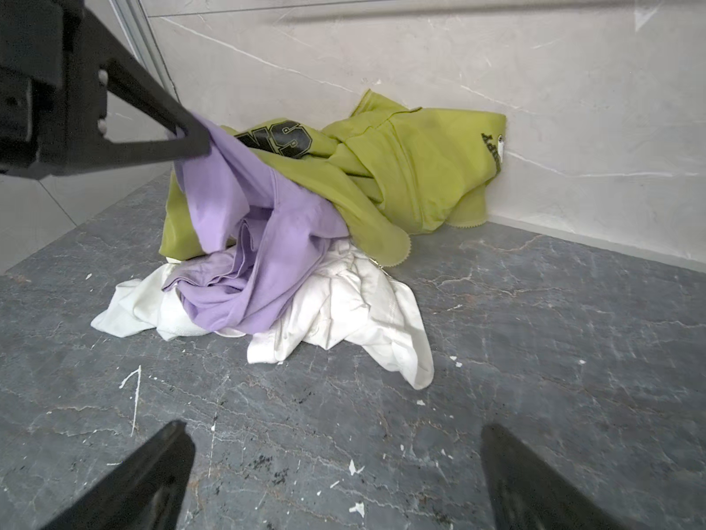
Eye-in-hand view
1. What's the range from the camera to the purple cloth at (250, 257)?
about 269 mm
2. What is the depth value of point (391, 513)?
about 215 mm
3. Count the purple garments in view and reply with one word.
One
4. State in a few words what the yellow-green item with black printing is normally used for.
Wearing as clothing
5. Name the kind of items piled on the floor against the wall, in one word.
Clothes
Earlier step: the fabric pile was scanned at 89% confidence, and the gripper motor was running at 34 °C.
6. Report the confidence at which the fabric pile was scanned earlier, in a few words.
89% confidence
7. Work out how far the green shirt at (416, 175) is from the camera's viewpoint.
about 330 mm
